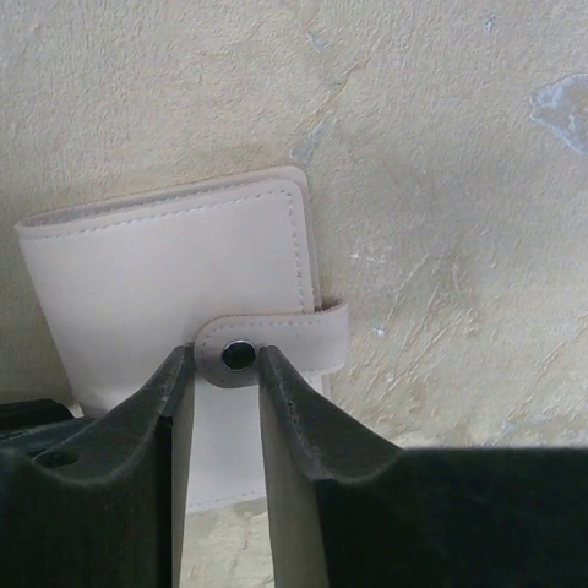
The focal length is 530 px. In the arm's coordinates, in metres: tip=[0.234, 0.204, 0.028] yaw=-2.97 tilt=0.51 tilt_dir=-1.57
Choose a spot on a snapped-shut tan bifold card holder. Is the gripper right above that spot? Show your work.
Snapped-shut tan bifold card holder: at (169, 268)
Spot straight below the gripper: (226, 357)
Gap right in the image ≈ -0.015 m
Gap up in the image ≈ 0.025 m
Image right, in the arm's axes = (cos(yaw), sin(yaw)) = (cos(-2.97), sin(-2.97)) = (-0.985, -0.171)
Image up, in the arm's axes = (-sin(yaw), cos(yaw)) = (0.171, -0.985)
Move = gap right × image right + gap up × image up = -0.015 × (-0.985, -0.171) + 0.025 × (0.171, -0.985) = (0.019, -0.022) m
Goal = tip + move = (0.234, 0.204) + (0.019, -0.022) = (0.253, 0.182) m
Distance to move = √(0.019² + (-0.022)²) = 0.029 m
Lined up (within 0.02 m)? 0.029 ≥ 0.02, so no
